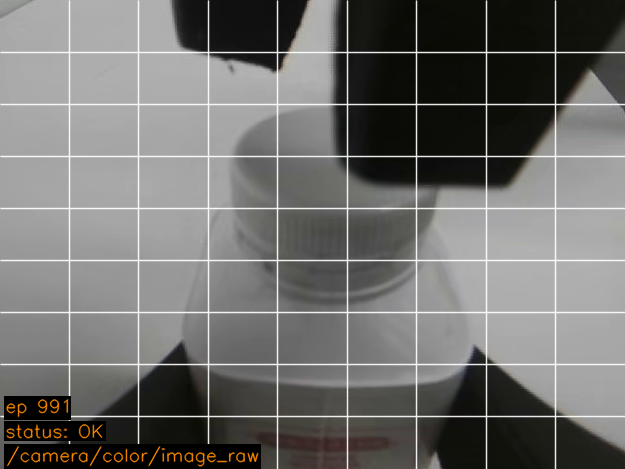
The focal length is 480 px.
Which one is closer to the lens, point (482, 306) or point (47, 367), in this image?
point (47, 367)
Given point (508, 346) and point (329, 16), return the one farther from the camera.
point (329, 16)
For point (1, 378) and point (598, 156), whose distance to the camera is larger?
point (598, 156)
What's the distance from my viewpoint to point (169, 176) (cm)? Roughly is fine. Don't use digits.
thirty-one centimetres
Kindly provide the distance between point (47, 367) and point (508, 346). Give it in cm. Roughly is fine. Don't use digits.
twenty-one centimetres
